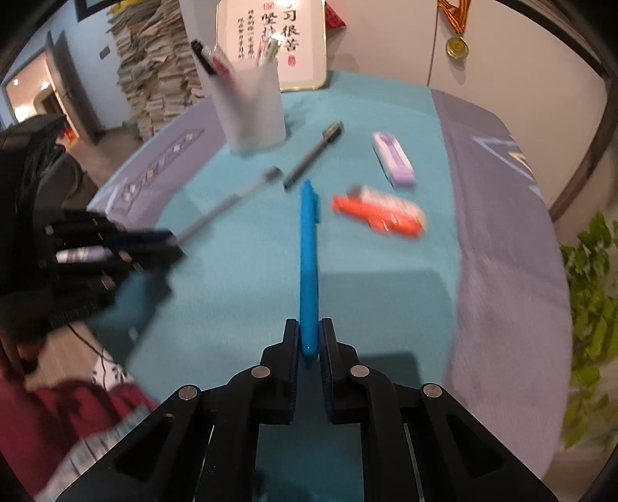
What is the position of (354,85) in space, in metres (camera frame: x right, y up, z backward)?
(0.084, 0.319, -0.332)

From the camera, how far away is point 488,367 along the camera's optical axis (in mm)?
109

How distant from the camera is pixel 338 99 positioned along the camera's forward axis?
0.964 feet

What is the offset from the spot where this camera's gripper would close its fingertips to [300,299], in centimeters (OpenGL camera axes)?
(-0.5, 1.6, -0.7)

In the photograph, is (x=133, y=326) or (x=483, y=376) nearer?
(x=483, y=376)

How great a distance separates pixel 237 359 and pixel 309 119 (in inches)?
10.88

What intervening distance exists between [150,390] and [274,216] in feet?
0.514

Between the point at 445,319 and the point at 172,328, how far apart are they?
178mm

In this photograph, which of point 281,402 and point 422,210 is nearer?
point 281,402

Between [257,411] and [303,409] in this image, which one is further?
[303,409]

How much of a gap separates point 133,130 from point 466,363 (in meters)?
2.277

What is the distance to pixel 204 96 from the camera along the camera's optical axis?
2.621ft

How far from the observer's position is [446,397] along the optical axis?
0.060 meters

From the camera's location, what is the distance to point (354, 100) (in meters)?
0.290

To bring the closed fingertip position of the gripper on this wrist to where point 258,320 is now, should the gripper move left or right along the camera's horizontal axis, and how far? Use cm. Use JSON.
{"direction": "left", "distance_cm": 3.0}

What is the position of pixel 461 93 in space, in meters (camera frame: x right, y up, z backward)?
(0.405, 0.448, -0.403)

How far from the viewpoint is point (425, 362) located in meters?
0.118

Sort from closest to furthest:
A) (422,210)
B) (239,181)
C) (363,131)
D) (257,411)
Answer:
(257,411)
(422,210)
(239,181)
(363,131)

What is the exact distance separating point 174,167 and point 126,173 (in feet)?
0.334

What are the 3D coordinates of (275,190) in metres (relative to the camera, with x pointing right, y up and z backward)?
(-0.026, 0.062, -0.195)

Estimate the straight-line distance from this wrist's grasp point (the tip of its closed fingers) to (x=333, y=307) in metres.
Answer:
0.021

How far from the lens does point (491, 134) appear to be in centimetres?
24.9

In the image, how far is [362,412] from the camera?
0.067 metres

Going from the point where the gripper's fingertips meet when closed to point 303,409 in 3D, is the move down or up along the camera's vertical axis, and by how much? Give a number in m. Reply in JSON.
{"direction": "down", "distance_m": 0.042}

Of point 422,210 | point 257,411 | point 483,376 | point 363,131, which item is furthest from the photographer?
point 363,131

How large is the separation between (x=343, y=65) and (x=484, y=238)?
0.636 meters

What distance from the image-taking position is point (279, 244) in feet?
0.544
